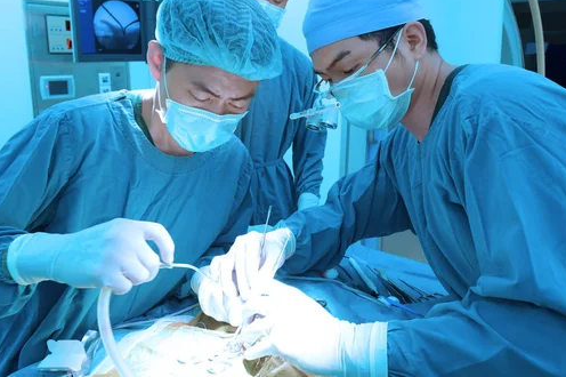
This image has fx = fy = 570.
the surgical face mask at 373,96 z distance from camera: 895 mm
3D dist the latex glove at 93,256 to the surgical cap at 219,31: 358 mm
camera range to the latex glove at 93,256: 700 mm
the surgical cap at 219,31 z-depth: 830 mm
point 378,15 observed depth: 859 mm
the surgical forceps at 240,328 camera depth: 823 mm
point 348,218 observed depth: 1020 mm
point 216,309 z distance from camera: 855 mm
